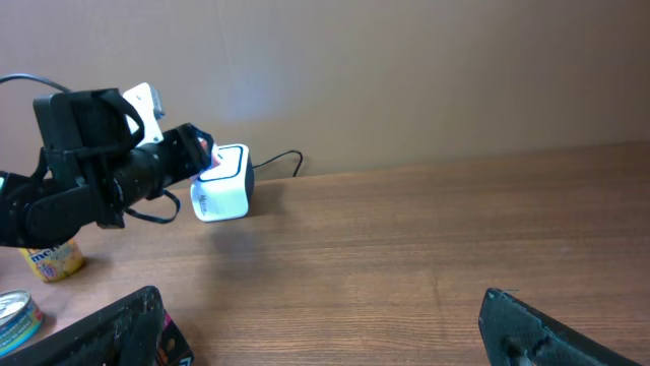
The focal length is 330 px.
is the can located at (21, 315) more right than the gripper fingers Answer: no
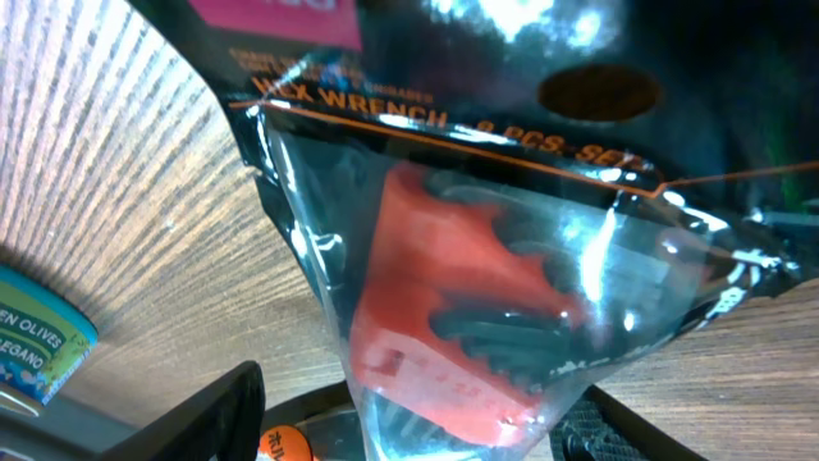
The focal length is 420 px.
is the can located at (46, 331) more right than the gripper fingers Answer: no
